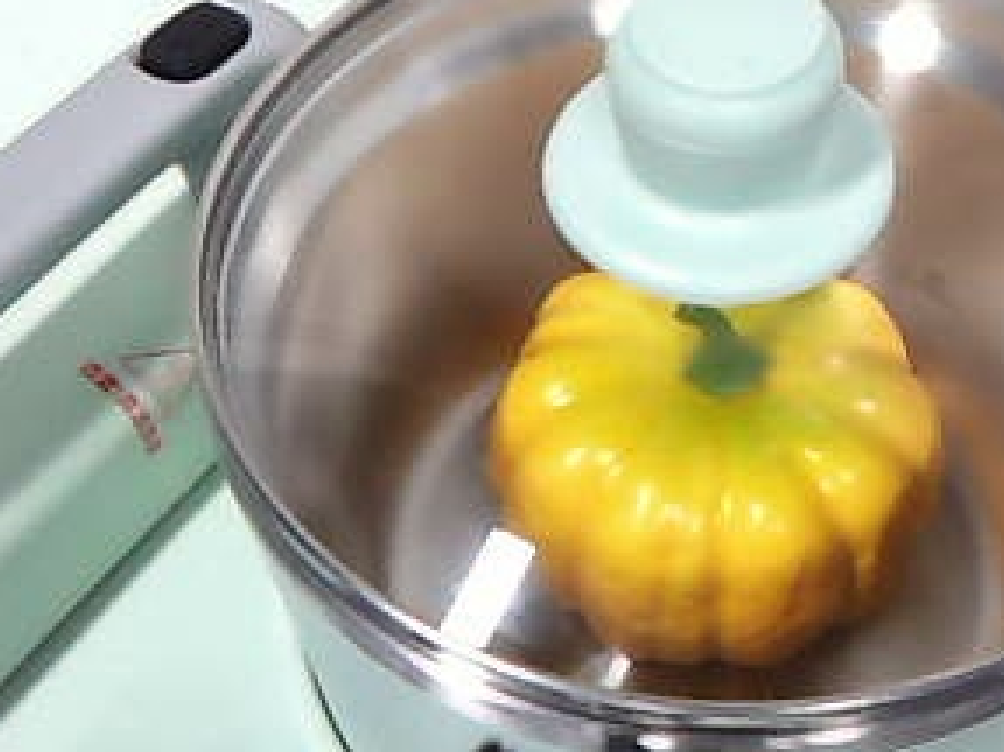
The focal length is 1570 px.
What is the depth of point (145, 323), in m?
0.30
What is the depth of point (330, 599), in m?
0.21
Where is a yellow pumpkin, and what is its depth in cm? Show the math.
Position in the image: (715, 473)
Edges: (490, 464), (934, 477)
Span in pixels = √((934 − 490)² + (477 − 464)²) = 444 px
Physical span ≈ 7.7 cm
Distance = focal length × physical span ÷ span in pixels = 1570 × 7.7 ÷ 444 = 27.2 cm
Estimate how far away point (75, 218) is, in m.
0.27
